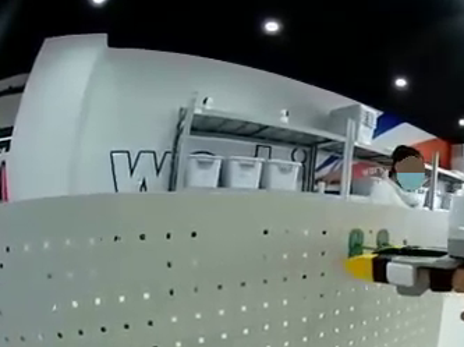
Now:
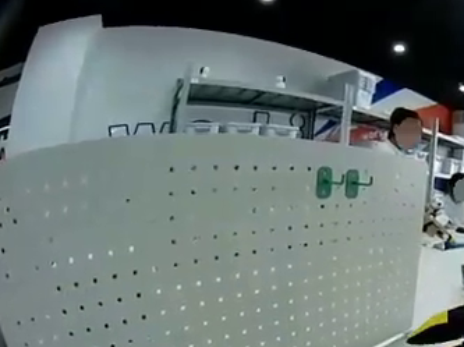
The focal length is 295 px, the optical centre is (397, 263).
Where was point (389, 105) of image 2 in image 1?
[390, 140]
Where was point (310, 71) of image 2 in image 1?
[312, 106]
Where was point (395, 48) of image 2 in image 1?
[396, 82]
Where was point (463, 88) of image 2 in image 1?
[462, 122]
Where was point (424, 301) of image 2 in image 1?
out of view
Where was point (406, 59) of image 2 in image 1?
[407, 93]
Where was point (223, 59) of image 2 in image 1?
[227, 89]
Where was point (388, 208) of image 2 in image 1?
hidden
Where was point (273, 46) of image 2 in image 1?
[276, 78]
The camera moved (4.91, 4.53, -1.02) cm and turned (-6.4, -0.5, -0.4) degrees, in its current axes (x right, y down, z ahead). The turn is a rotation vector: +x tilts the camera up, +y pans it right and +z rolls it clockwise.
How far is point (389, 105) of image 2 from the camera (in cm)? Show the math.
In image 1: (390, 140)
Lens distortion: too large to triangulate
Estimated depth ~ 365.6 cm
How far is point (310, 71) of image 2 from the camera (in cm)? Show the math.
In image 1: (312, 106)
Lens distortion: too large to triangulate
Estimated depth ~ 263.0 cm
